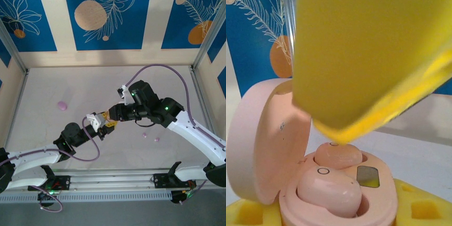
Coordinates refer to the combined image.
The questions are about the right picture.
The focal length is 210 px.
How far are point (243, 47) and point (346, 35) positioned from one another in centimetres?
71.2

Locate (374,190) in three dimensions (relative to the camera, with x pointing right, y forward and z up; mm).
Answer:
(13, 78, -30)

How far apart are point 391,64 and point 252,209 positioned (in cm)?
7.3

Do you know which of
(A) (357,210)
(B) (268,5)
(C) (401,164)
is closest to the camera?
(A) (357,210)

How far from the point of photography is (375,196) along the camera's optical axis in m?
0.075

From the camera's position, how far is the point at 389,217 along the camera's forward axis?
67 millimetres

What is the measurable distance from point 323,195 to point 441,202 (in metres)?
0.047

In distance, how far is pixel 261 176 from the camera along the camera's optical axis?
0.232 ft

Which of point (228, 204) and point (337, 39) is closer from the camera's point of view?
point (337, 39)

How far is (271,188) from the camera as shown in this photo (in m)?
0.077

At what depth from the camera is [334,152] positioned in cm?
9.5

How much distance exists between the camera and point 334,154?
0.094 meters

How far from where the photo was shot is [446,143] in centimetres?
66.0

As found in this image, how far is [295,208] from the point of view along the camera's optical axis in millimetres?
66

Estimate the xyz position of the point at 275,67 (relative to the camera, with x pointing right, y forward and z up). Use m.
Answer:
(-0.238, 0.773, 0.171)

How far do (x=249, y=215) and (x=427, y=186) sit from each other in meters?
0.443

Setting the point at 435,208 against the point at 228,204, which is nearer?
the point at 435,208
